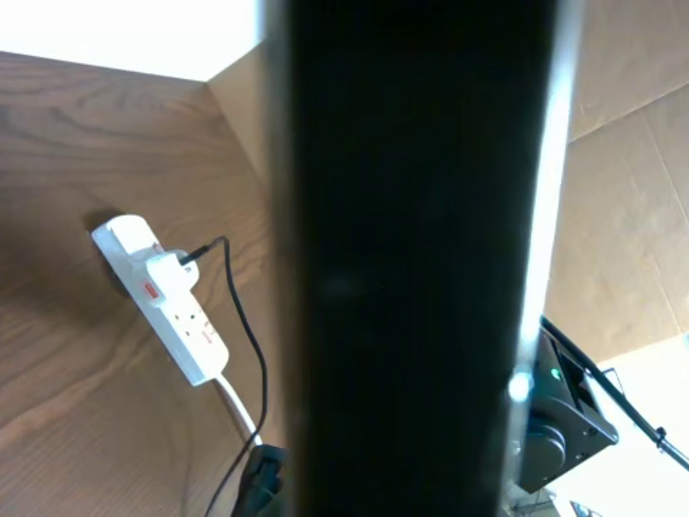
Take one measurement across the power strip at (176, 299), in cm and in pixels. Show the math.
True size ≈ 20.5 cm
Endpoints: (119, 216), (223, 368)
Size in pixels = sqrt((223 - 119)^2 + (368 - 216)^2) = 184 px
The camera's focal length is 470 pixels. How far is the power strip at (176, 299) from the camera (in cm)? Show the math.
Distance = focal length * true size / size in pixels = 470 * 20.5 / 184 = 52.4 cm
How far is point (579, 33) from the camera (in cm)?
72.2
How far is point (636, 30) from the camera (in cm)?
70.4
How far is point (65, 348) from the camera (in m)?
0.413
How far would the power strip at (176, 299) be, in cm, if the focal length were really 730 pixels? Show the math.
Distance = focal length * true size / size in pixels = 730 * 20.5 / 184 = 81.3 cm
